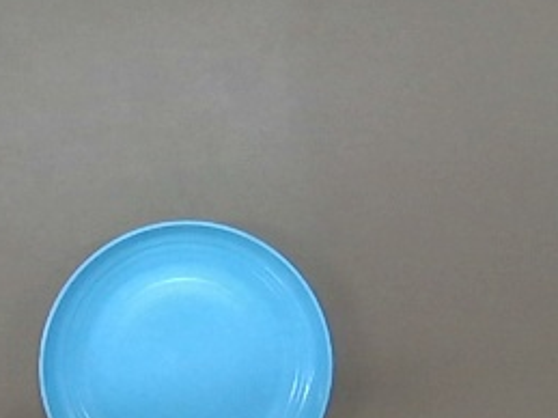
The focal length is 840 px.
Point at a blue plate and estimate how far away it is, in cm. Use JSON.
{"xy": [186, 350], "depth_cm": 58.0}
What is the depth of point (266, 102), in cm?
58.4
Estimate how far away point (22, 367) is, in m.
0.581
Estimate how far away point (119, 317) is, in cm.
57.8
